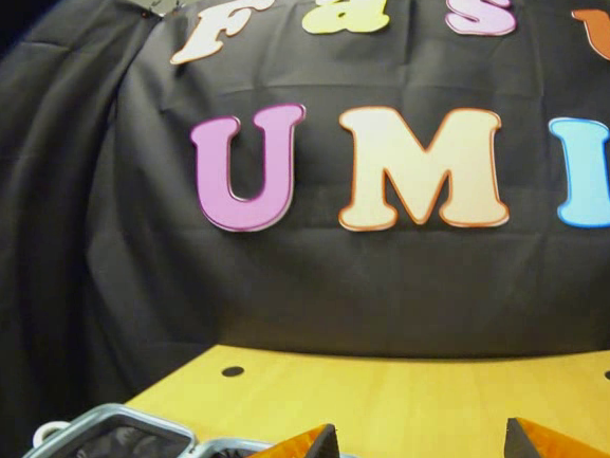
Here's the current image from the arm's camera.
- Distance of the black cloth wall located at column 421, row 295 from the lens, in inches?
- 25.3 in
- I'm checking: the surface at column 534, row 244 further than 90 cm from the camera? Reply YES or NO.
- NO
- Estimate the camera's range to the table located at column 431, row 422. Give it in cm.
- 40.4 cm
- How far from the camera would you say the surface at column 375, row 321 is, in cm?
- 68.0 cm
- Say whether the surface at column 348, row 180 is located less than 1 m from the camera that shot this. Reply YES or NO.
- YES
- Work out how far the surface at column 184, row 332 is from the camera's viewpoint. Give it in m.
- 0.856 m
